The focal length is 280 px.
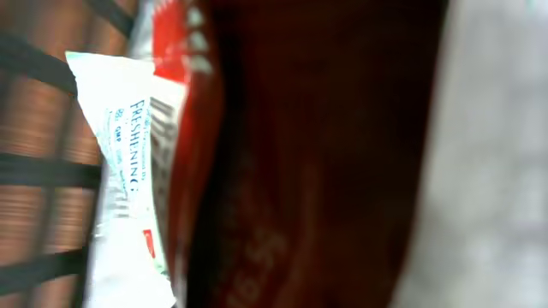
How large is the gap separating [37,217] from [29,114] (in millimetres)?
38

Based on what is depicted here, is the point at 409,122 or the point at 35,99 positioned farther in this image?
the point at 409,122

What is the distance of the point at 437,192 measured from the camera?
133 millimetres

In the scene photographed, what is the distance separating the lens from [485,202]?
5.11 inches

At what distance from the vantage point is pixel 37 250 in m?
0.103

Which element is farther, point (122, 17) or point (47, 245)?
point (122, 17)

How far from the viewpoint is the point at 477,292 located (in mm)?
129

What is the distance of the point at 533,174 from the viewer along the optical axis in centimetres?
12.9

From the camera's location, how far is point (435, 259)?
13.1 cm

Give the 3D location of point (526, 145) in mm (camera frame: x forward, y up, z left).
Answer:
(129, 5, -118)

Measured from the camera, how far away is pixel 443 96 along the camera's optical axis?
0.442 feet

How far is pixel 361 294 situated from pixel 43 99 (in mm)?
155

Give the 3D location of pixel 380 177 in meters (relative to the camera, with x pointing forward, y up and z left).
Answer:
(0.137, -0.011, -0.052)

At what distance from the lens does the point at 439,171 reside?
133 millimetres

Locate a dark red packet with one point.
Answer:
(317,162)

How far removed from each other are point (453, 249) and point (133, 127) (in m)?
0.154

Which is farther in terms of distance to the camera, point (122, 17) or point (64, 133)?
point (122, 17)

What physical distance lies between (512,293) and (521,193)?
0.152 feet
